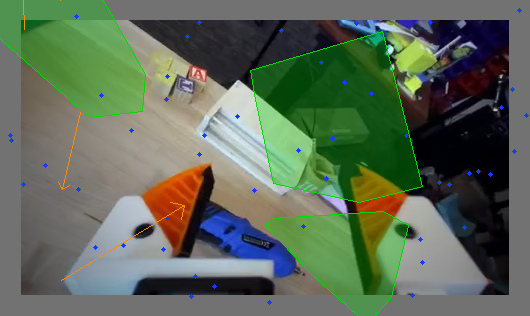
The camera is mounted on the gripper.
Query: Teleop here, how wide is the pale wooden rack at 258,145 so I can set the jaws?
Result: 12.5 cm
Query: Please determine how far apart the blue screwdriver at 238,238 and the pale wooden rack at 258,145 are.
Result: 16.4 cm
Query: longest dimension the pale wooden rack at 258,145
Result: 18.8 cm
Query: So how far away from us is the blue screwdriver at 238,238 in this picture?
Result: 37.3 cm
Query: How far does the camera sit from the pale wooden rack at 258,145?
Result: 47.5 cm
